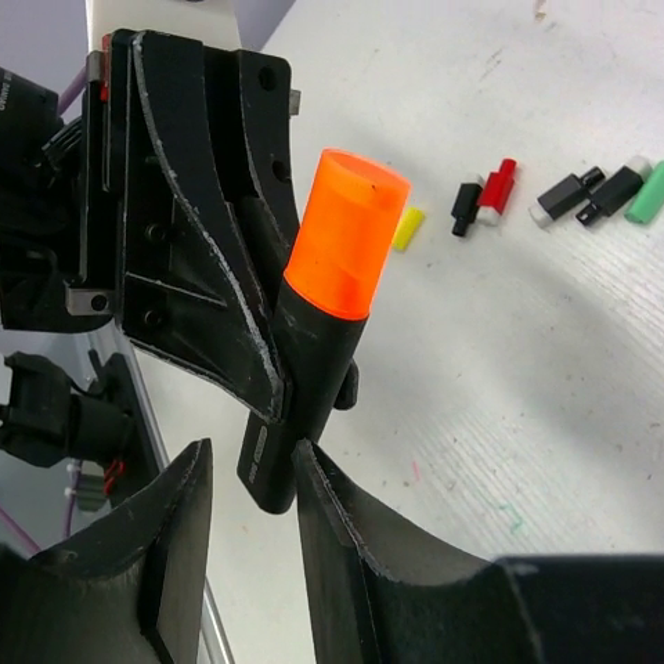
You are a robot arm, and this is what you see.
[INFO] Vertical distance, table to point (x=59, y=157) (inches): 9.2
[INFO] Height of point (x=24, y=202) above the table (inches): 9.4
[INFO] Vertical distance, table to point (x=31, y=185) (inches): 9.4
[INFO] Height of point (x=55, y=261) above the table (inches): 8.2
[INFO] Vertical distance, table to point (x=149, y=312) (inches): 8.4
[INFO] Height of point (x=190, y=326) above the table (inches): 8.1
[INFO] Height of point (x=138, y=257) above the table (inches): 8.8
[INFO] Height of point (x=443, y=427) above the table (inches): 0.0
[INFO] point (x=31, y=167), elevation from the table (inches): 9.6
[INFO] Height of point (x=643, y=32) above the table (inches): 0.0
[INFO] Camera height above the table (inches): 12.1
